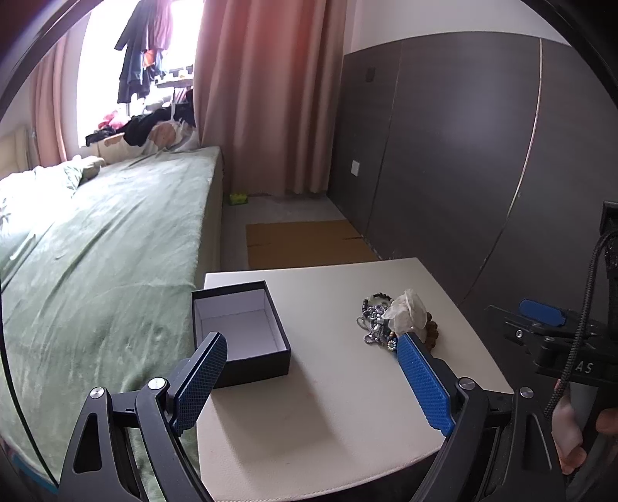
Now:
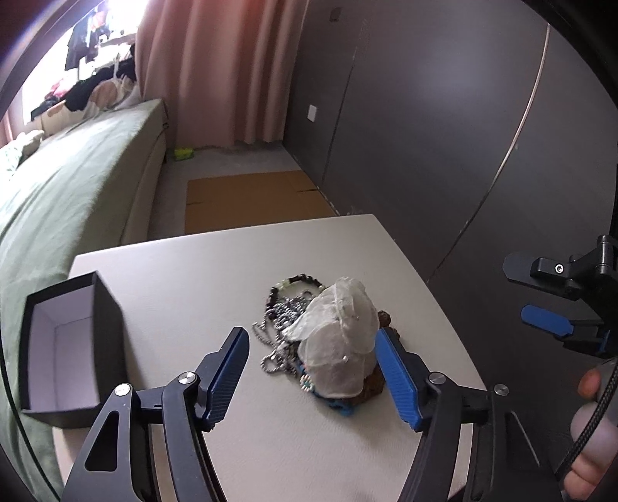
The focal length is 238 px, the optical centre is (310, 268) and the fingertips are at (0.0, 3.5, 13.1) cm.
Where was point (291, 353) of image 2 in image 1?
[380, 331]
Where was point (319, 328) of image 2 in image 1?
[399, 313]
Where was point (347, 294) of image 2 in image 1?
[410, 298]
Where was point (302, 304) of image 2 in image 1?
[384, 307]
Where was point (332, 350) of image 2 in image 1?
[406, 323]
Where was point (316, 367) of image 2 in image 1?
[399, 332]
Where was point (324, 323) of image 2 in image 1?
[401, 310]
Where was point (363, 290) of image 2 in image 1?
[418, 298]
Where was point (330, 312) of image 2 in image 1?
[403, 306]
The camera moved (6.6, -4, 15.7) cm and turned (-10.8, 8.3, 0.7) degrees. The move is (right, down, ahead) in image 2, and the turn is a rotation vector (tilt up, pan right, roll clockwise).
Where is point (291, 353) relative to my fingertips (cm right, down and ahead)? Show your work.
Match in image 1: (380, 331)
Lens distortion: small
Without the rotation = (380, 331) rotated by (10.8, -8.3, -0.7) degrees = (343, 283)
Parallax in y = 283 − 353 = -70 px
Pixels from centre = 283 − 268 = 15 px
Depth = (focal length × move down − pixels from centre × move ahead) ÷ parallax = (238 × (-4) − 15 × 15.7) ÷ (-70) = (-952 − 235.5) ÷ (-70) = -1187.5 ÷ (-70) = 17.0 cm
Right of the camera ≈ -1.5 cm
Down from the camera ≈ 6.4 cm
From the fingertips = (right, down, depth) − fingertips = (-1.5, 6.4, 17.0) − (0.0, 3.5, 13.1) = (-1.5, 2.9, 3.9) cm
If I closed now, would that point be between the fingertips? no
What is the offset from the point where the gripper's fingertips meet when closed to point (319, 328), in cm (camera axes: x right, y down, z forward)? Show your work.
Match in image 1: (399, 313)
Lens distortion: small
Without the rotation = (399, 313) rotated by (10.8, -8.3, -0.7) degrees = (361, 266)
Parallax in y = 266 − 328 = -62 px
Pixels from centre = 266 − 268 = -2 px
Depth = (focal length × move down − pixels from centre × move ahead) ÷ parallax = (238 × (-4) − (-2) × 15.7) ÷ (-62) = (-952 − (-31.4)) ÷ (-62) = -920.6 ÷ (-62) = 14.8 cm
Right of the camera = (x − centre x) × depth ÷ focal length = (319 − 310) × 14.8 ÷ 238 = 0.6 cm
Down from the camera = (y − centre y) × depth ÷ focal length = (328 − 268) × 14.8 ÷ 238 = 3.7 cm
From the fingertips = (right, down, depth) − fingertips = (0.6, 3.7, 14.8) − (0.0, 3.5, 13.1) = (0.6, 0.2, 1.7) cm
If I closed now, would that point be between the fingertips? no
